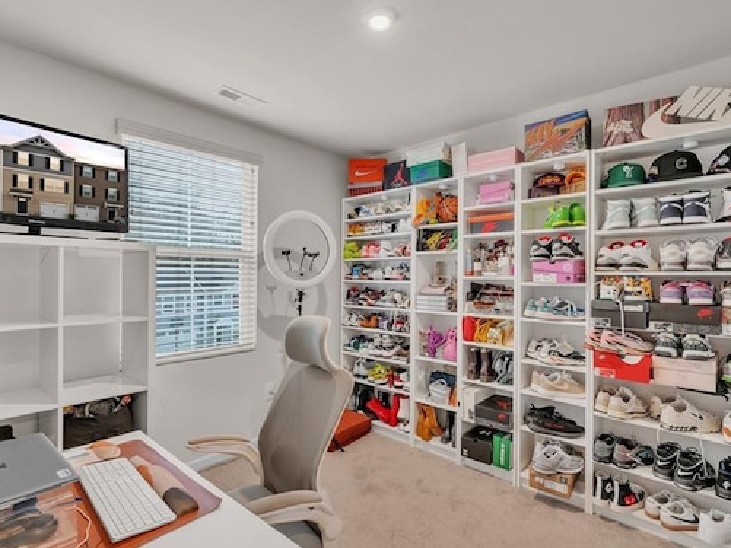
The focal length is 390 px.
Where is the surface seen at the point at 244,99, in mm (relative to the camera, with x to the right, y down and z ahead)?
(-818, -1184, 2649)

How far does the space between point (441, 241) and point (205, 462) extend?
7.96 feet

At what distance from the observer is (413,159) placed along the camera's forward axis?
10.6 ft

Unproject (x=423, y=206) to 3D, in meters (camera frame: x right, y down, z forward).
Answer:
(0.50, -0.58, 3.26)

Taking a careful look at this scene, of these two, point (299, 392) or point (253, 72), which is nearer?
point (299, 392)

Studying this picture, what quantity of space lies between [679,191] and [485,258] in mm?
1235

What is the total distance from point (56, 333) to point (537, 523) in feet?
8.85

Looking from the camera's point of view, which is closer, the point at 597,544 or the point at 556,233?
the point at 597,544

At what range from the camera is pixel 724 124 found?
1.92 meters

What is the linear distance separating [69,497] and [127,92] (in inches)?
92.1

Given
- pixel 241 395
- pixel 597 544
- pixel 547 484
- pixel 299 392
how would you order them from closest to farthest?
1. pixel 299 392
2. pixel 597 544
3. pixel 547 484
4. pixel 241 395

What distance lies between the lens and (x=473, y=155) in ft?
9.93

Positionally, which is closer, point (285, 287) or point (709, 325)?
point (709, 325)

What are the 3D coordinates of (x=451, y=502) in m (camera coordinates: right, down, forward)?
(0.54, 1.42, 2.38)

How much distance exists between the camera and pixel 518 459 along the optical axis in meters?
2.54

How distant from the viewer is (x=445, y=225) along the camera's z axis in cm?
305

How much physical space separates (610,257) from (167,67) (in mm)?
2836

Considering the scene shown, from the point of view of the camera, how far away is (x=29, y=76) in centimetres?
213

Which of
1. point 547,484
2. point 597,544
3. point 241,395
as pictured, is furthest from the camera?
point 241,395

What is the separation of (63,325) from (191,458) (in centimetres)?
143

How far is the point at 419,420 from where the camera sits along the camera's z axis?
3200 mm

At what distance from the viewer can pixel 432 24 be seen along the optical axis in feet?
6.01

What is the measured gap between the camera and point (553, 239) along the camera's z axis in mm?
2554
